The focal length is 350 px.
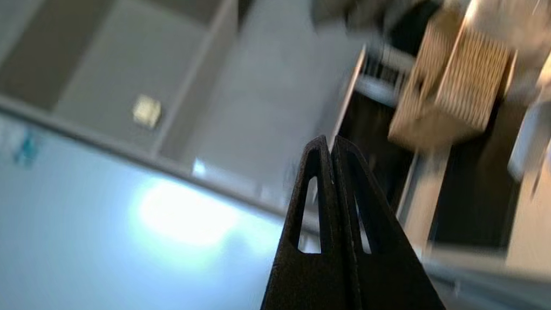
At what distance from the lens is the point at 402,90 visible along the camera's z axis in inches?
41.58

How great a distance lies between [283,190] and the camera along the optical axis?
4.525 ft

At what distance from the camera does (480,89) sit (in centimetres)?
72.3

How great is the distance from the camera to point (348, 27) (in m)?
1.514

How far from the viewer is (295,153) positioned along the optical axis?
4.676 ft

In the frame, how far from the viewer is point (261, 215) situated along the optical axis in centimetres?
80.6
